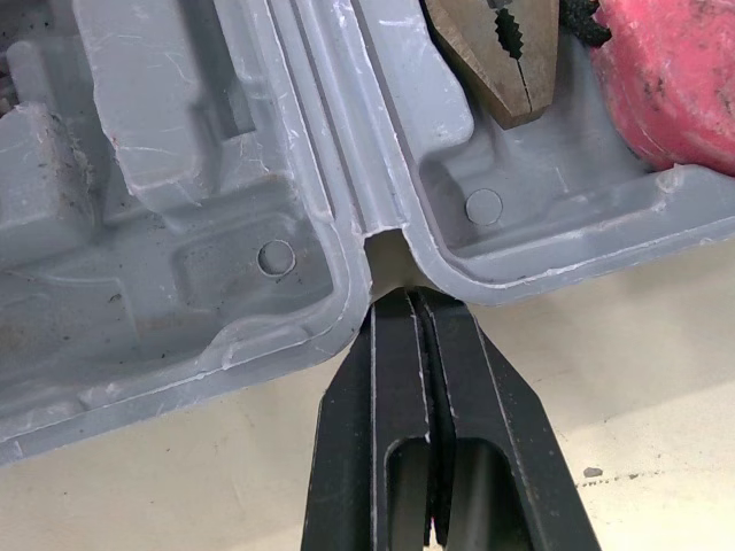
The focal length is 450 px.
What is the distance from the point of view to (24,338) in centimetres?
10.0

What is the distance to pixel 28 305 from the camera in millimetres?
100

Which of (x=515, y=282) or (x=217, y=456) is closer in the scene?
(x=515, y=282)

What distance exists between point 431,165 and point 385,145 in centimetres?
1.5

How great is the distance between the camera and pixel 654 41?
0.09 meters

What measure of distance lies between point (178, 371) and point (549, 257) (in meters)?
0.07

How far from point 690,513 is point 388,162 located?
0.358 feet

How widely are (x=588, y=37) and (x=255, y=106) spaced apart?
2.82 inches

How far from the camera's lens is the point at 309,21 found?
8.6 cm

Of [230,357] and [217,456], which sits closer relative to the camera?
[230,357]

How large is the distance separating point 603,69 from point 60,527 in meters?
0.16

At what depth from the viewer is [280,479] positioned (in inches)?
4.13

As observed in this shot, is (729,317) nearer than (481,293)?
No

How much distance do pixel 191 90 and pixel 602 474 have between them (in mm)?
126

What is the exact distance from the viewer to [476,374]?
6.7 cm

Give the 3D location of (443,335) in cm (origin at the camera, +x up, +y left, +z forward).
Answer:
(-1.0, -1.3, 7.6)

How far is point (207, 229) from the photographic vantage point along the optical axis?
10.1 cm

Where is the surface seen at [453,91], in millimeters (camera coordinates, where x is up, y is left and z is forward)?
(36, -17, 89)

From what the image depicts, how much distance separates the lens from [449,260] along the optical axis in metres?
0.08

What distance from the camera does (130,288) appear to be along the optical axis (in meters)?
0.10

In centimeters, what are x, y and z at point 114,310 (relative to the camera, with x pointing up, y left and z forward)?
(-0.8, 5.7, 10.1)
